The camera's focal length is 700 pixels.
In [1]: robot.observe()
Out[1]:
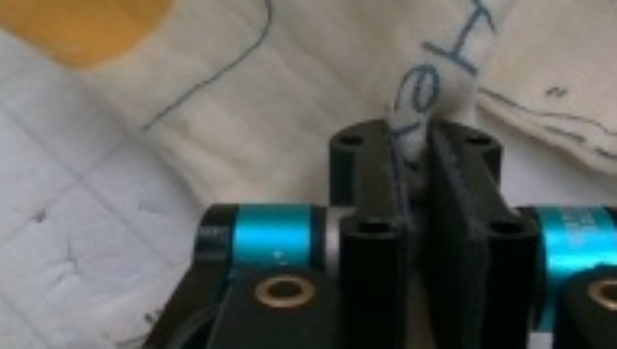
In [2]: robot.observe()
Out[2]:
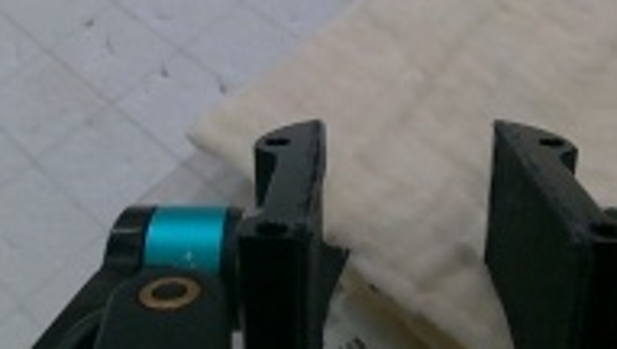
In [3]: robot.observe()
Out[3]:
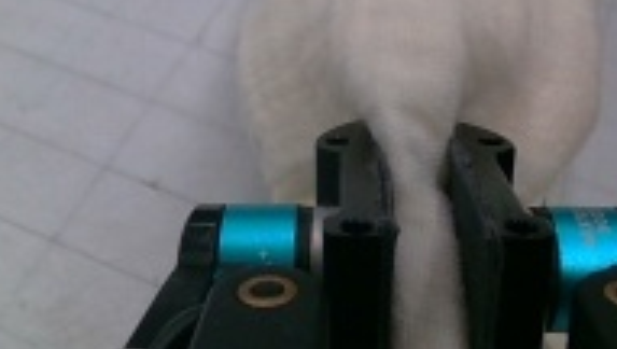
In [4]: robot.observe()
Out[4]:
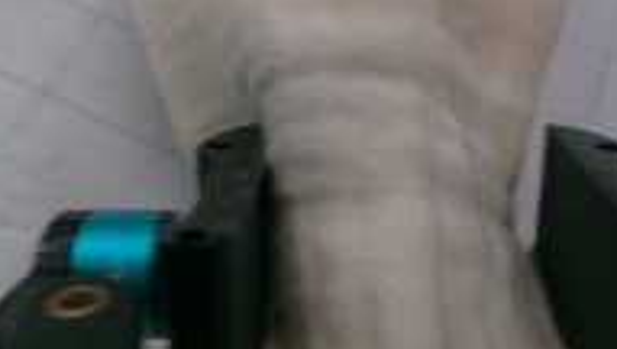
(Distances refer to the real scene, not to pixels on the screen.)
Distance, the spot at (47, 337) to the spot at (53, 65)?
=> 8.3 cm
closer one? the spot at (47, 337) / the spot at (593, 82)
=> The spot at (47, 337)
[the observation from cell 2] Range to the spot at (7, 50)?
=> 16.3 cm
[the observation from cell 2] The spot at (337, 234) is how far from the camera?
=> 10.5 cm
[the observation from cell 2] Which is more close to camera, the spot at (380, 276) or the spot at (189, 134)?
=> The spot at (380, 276)
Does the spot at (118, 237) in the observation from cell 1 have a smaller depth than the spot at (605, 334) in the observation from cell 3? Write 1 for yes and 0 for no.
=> 0
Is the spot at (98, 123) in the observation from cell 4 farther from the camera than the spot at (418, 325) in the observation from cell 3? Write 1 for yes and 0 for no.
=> 1
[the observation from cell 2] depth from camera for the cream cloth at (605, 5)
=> 14.4 cm
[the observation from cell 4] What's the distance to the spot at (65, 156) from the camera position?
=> 12.8 cm
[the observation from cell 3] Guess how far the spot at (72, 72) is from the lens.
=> 17.1 cm
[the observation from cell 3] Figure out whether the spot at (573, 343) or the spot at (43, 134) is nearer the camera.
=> The spot at (573, 343)
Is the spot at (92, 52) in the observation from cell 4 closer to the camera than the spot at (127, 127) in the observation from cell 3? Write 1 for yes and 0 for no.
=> 1
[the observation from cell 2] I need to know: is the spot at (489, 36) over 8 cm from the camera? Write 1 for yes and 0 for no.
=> 1
